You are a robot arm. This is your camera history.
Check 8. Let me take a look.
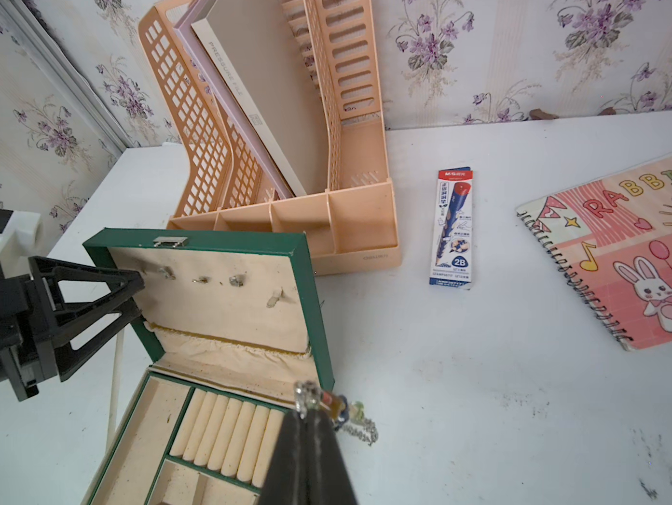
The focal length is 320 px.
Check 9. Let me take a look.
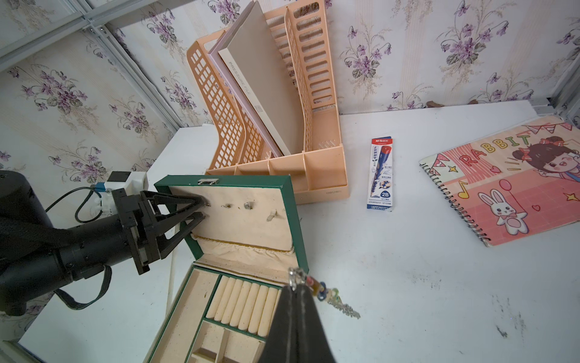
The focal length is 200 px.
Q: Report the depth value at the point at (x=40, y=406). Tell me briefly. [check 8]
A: Depth: 17.1 inches.
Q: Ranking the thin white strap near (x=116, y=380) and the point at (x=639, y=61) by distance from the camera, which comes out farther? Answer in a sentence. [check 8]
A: I think the point at (x=639, y=61).
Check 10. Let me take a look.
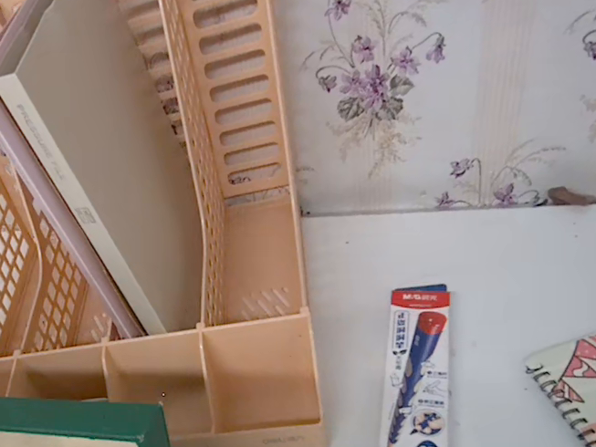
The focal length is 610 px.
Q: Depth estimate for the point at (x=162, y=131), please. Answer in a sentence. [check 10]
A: The depth is 23.8 inches.
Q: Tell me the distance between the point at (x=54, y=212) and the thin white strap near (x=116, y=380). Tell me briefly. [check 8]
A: About 19.1 inches apart.
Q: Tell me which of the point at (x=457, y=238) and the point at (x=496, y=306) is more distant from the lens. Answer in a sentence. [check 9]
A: The point at (x=457, y=238) is further away.
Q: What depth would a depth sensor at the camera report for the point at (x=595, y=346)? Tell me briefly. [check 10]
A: About 21.2 inches.
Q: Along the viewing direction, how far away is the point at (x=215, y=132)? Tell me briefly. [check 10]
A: About 26.0 inches.
